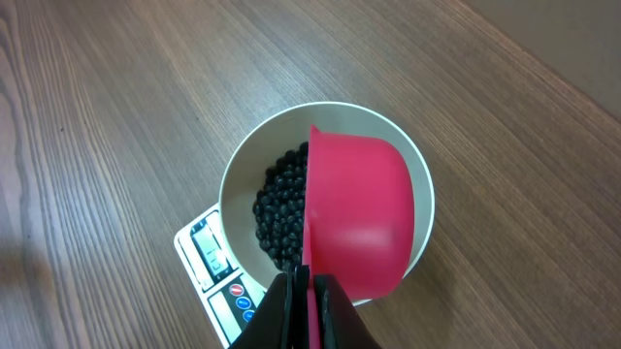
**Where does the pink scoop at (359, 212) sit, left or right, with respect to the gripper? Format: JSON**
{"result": "right"}

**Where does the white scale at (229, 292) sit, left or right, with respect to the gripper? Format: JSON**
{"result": "left"}

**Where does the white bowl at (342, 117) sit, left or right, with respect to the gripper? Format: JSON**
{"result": "right"}

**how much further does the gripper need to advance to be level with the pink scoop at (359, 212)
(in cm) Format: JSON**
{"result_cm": 4}

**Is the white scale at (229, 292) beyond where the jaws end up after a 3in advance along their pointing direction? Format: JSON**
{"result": true}

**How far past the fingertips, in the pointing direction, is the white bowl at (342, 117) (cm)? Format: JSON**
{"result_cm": 21}

